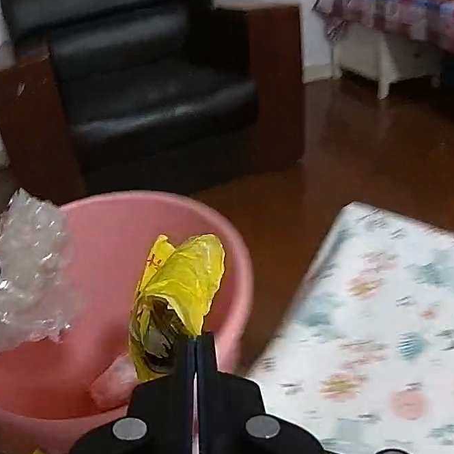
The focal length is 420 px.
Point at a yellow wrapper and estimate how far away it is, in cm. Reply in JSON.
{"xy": [182, 278], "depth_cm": 14.2}
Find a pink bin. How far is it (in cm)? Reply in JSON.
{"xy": [34, 392], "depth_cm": 31.0}
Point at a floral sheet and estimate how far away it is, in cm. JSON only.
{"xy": [409, 343], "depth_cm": 24.6}
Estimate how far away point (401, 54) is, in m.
1.680
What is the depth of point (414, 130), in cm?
149.7
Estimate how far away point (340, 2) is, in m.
1.704
